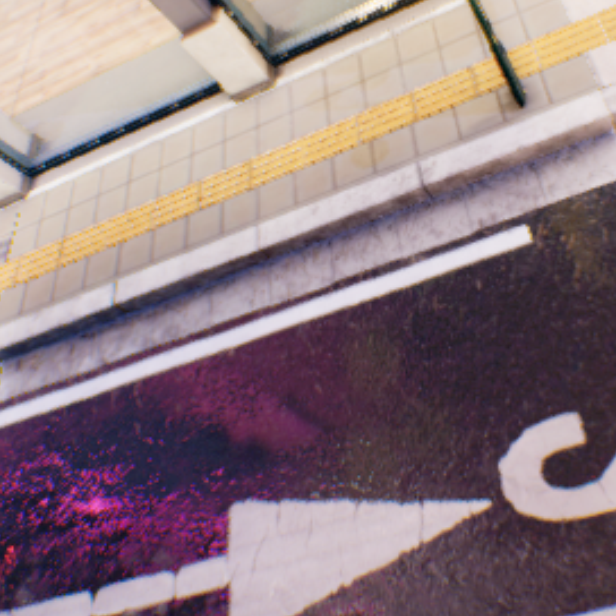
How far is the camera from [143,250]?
20.8 feet

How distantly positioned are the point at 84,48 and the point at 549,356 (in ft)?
21.9

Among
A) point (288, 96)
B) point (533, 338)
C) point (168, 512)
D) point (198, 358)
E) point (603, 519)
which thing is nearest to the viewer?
point (603, 519)

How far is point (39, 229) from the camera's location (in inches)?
285

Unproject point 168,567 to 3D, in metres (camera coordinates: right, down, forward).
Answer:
(-0.84, 1.59, 5.19)

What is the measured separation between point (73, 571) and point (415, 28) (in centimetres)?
476

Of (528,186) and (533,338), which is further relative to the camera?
(528,186)

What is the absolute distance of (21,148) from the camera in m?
7.68

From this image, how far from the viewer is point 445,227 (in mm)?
5050

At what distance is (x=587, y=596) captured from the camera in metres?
3.77

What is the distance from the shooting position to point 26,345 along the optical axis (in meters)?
6.73

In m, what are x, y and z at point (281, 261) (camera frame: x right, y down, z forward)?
(-0.18, -0.40, 5.73)

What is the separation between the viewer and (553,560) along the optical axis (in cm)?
392

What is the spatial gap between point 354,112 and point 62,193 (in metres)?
3.20

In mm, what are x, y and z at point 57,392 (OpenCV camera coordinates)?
(-1988, 610, 6450)

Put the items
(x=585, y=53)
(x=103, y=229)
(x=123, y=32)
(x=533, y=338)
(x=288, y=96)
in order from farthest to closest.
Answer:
(x=123, y=32)
(x=103, y=229)
(x=288, y=96)
(x=585, y=53)
(x=533, y=338)

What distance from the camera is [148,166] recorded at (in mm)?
6808

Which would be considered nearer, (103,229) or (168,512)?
(168,512)

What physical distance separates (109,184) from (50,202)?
2.42ft

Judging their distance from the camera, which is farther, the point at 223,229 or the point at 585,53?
the point at 223,229

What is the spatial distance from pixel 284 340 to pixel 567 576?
2443 mm

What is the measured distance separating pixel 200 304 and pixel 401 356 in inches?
74.3

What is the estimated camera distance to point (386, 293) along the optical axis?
5.12 m
